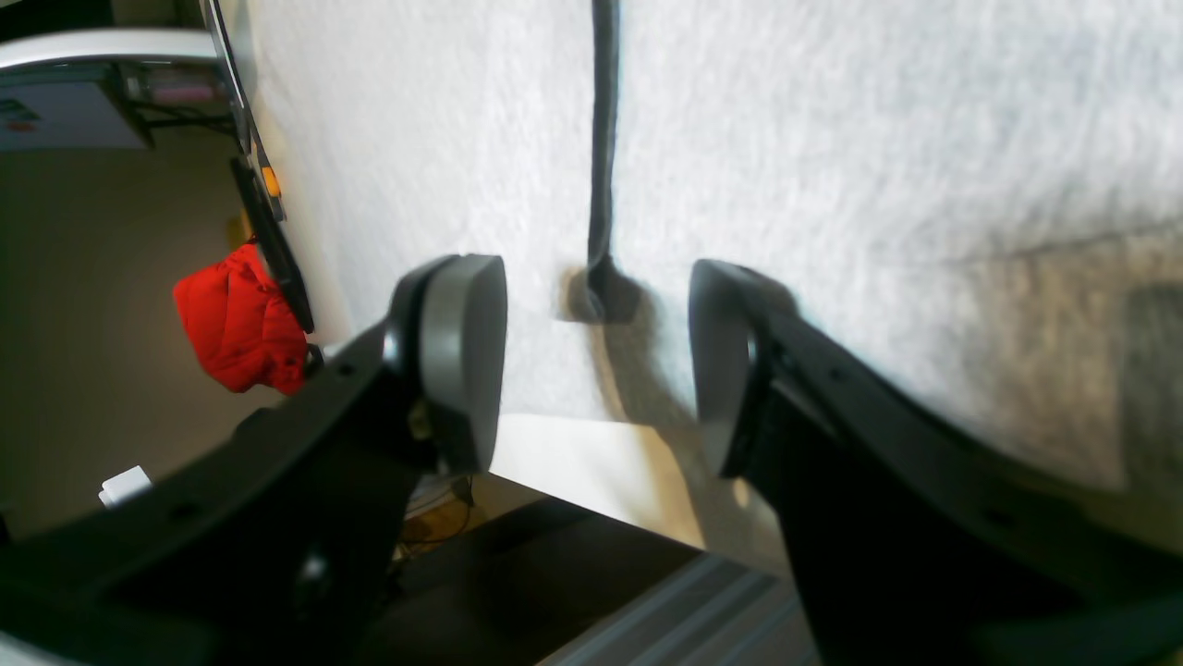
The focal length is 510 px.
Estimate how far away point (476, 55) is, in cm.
17.3
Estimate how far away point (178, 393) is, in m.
2.73
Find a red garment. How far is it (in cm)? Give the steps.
Pixel: (239, 319)
Endpoints: (208, 266), (273, 387)
Span in pixels = √((273 - 208)² + (387 - 266)²) = 137 px
True span ≈ 50.3 cm
Depth = focal length × true span / span in pixels = 510 × 50.3 / 137 = 187.2 cm
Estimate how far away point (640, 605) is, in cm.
28.2
